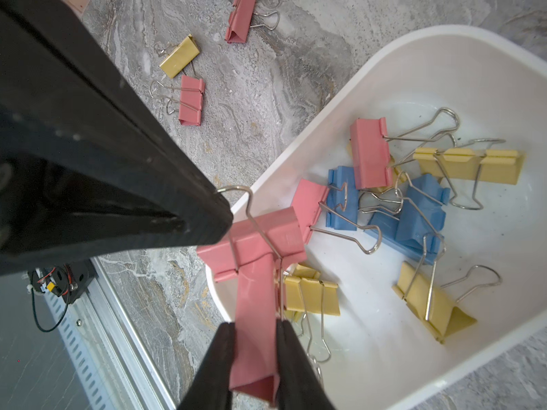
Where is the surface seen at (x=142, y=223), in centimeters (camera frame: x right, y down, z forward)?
(-4.2, 0.5, 7.0)

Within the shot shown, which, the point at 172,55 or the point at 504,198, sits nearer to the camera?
the point at 504,198

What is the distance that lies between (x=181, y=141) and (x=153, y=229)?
0.238 m

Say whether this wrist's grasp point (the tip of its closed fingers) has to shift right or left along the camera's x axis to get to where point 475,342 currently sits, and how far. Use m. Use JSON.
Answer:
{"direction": "right", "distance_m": 0.122}

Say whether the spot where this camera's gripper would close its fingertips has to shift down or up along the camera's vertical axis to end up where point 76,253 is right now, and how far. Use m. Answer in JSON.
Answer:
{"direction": "up", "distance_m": 0.036}

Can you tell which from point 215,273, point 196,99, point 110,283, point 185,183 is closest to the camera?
point 185,183

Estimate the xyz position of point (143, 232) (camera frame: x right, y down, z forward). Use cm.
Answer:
(-4.1, 0.8, 7.0)

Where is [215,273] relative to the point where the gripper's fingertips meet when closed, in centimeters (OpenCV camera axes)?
(-2.2, -1.8, 1.6)

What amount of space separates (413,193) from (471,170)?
0.037 meters

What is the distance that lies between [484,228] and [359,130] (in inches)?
4.70

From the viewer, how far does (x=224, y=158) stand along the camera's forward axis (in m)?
0.261

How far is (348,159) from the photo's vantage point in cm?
22.0

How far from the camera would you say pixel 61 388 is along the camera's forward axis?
329 mm

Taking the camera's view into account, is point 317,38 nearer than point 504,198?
No

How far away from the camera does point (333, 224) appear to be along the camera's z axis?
205mm

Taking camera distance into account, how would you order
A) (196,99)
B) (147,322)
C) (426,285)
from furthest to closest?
(147,322) > (196,99) > (426,285)

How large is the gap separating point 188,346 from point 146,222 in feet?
0.834

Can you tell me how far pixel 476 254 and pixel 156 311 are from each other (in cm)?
33.2

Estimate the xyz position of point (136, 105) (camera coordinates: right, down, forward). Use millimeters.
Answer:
(-38, -25, 59)

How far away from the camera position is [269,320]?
84mm

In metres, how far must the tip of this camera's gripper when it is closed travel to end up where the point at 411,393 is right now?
0.115

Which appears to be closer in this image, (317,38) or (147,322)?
(317,38)

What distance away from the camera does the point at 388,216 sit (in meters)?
0.200

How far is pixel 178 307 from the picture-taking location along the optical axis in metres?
0.272

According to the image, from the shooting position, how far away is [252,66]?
0.838ft

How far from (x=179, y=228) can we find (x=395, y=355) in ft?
0.626

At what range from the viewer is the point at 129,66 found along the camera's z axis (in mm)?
311
